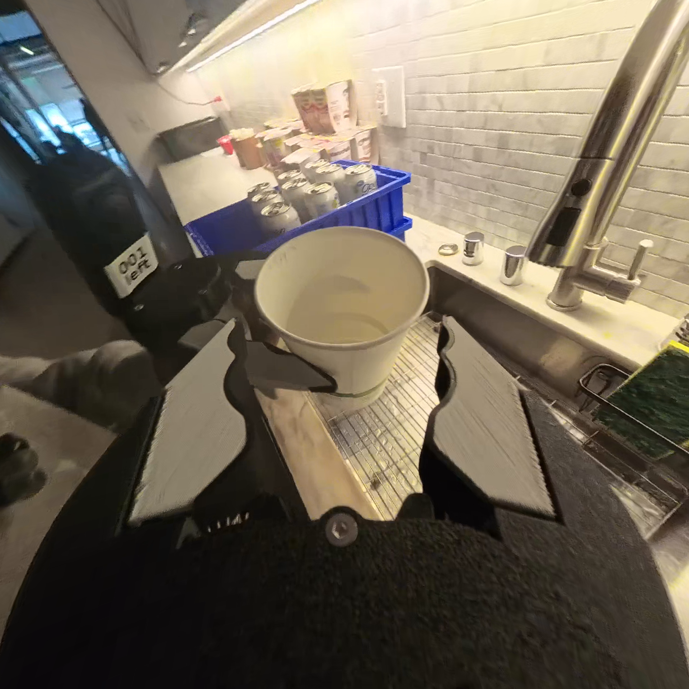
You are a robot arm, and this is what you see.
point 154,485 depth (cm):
6
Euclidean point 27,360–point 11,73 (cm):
674
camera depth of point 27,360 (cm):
29
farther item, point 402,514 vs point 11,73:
point 11,73
